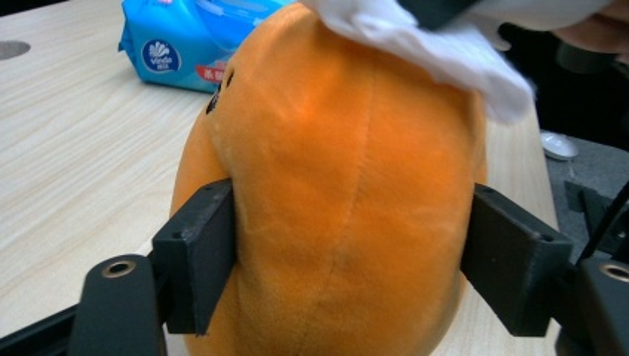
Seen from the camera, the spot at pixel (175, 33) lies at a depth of 0.26 metres.
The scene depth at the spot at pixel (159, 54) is 0.27 metres.
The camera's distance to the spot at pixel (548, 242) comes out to 0.07 metres.
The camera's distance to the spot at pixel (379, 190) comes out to 0.07 metres.
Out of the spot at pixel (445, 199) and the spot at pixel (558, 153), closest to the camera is the spot at pixel (445, 199).
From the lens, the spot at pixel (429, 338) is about 0.08 metres away.
